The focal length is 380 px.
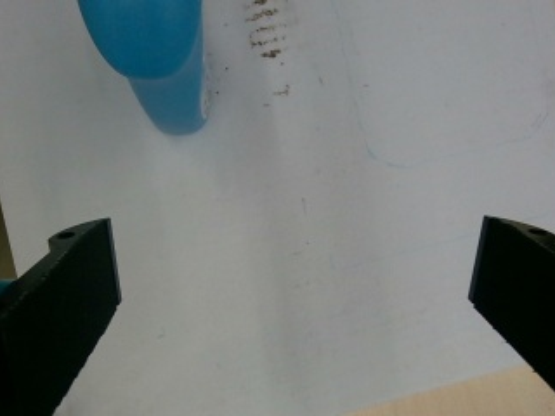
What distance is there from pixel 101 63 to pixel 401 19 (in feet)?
0.84

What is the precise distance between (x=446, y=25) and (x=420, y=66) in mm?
45

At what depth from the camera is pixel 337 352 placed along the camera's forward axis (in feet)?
1.04

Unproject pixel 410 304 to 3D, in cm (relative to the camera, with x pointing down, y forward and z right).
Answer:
(8.2, 32.8, 11.2)

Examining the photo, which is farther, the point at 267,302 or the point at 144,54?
the point at 267,302

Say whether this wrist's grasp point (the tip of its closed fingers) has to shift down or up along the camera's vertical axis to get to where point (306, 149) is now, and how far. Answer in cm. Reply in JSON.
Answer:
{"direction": "up", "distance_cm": 5.5}

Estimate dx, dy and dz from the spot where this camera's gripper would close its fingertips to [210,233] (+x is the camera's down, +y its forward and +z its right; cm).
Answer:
(1.4, 19.3, -5.6)

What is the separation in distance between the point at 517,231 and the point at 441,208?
10.21 inches

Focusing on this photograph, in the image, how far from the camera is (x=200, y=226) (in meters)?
0.30

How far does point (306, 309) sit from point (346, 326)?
0.04 m

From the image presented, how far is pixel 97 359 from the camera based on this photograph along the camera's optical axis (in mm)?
289

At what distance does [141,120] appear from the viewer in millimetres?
299

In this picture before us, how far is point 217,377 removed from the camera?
30.3cm

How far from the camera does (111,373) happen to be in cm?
29.0

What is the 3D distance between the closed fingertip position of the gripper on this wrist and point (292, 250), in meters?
0.20

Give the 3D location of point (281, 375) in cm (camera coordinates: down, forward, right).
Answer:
(13.8, 31.0, 0.3)

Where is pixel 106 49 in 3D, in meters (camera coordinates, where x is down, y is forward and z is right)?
(-0.067, 0.154, -0.072)

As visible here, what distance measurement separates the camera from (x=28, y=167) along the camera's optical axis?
0.936 ft

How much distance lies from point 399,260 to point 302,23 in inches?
8.57

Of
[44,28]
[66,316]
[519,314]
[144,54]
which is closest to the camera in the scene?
[66,316]

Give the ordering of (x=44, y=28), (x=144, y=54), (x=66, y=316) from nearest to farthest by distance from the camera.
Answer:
(x=66, y=316) < (x=144, y=54) < (x=44, y=28)

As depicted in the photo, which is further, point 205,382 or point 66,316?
point 205,382

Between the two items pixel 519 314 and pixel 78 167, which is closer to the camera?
pixel 519 314

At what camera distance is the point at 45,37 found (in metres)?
0.29

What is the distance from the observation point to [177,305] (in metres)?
0.30

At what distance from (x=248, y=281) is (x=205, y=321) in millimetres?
48

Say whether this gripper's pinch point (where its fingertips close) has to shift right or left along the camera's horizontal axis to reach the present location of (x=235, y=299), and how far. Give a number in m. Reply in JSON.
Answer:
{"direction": "left", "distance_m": 0.036}
